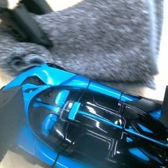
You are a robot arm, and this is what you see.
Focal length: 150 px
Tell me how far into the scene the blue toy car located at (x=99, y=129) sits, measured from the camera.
Approx. 8.8 cm
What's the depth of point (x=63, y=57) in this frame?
Approx. 13.1 cm
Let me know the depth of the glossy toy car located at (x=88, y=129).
Approx. 8.8 cm
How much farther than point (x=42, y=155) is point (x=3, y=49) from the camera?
Approx. 3.8 cm
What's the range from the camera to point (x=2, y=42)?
Approx. 12.6 cm
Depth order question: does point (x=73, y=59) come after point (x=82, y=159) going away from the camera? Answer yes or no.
Yes
